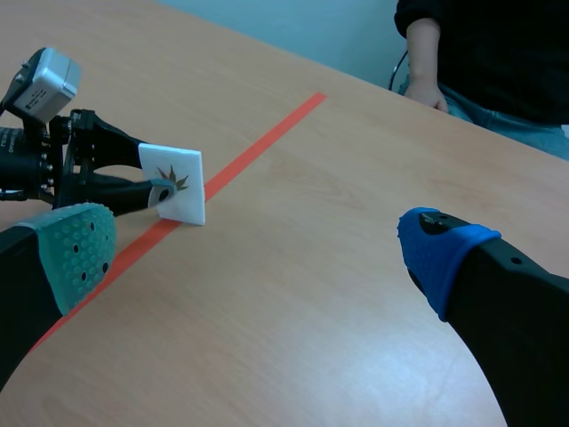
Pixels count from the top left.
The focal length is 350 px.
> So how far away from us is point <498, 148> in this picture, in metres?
Roughly 0.52m.
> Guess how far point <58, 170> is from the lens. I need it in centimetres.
Somewhere near 28cm.
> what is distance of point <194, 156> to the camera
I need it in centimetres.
Around 32cm.
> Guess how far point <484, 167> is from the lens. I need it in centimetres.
Around 49cm.
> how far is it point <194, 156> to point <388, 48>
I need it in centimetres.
Looks like 98cm.
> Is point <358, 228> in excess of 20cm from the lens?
Yes
